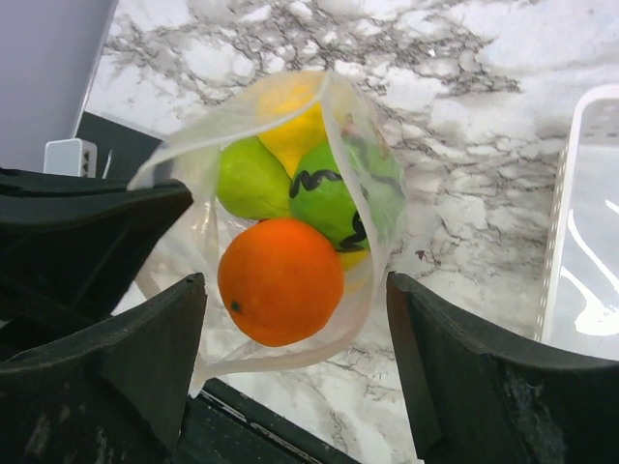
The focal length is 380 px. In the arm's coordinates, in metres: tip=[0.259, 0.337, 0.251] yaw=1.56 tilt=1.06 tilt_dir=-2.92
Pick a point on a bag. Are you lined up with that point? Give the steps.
Bag: at (288, 101)
Going straight down, the gripper lands at: (400, 286)
Gap right in the picture ~ -0.040 m
Gap up in the picture ~ 0.122 m
Picture right, in the arm's axes = (cos(yaw), sin(yaw)) = (cos(1.56), sin(1.56)) = (0.011, 1.000)
Picture up, in the arm's axes = (-sin(yaw), cos(yaw)) = (-1.000, 0.011)
Move = gap right * picture right + gap up * picture up = -0.040 * (0.011, 1.000) + 0.122 * (-1.000, 0.011) = (-0.122, -0.039) m
Target = tip + move = (0.259, 0.337) + (-0.122, -0.039) = (0.137, 0.298) m
Length of the move = sqrt((-0.122)**2 + (-0.039)**2) = 0.128 m
Lined up (within 0.02 m)? 0.128 >= 0.02, so no
